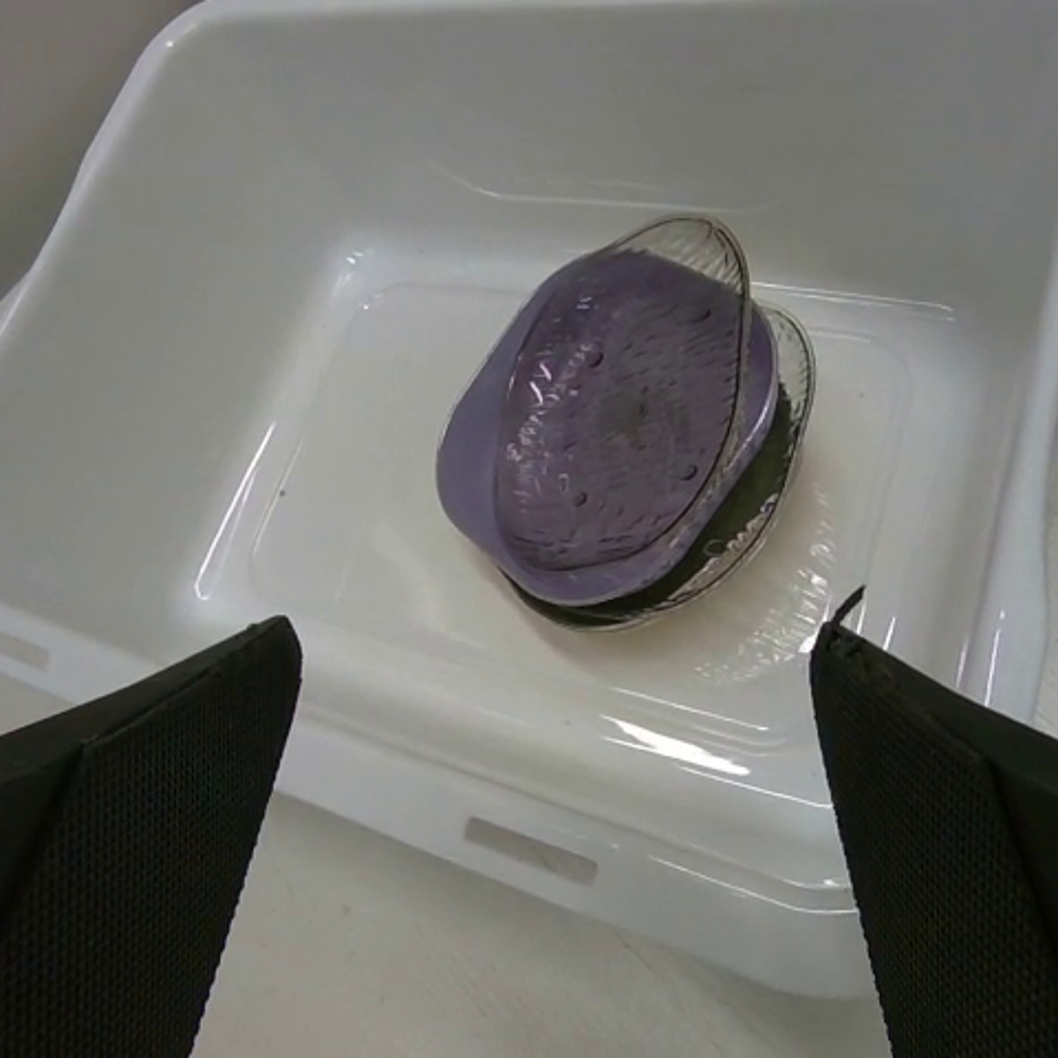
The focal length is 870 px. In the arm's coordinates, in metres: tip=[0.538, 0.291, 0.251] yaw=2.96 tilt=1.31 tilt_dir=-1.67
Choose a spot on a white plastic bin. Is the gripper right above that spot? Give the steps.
White plastic bin: at (327, 188)
Where the gripper would land: (736, 800)
Gap right in the picture ≈ -0.200 m
Gap up in the picture ≈ 0.326 m
Picture right, in the arm's axes = (cos(yaw), sin(yaw)) = (cos(2.96), sin(2.96)) = (-0.984, 0.181)
Picture up, in the arm's axes = (-sin(yaw), cos(yaw)) = (-0.181, -0.984)
Move = gap right × picture right + gap up × picture up = -0.200 × (-0.984, 0.181) + 0.326 × (-0.181, -0.984) = (0.138, -0.357) m
Goal = tip + move = (0.538, 0.291) + (0.138, -0.357) = (0.676, -0.066) m
Distance to move = √(0.138² + (-0.357)²) = 0.383 m
Lined up (within 0.02 m)? 0.383 ≥ 0.02, so no
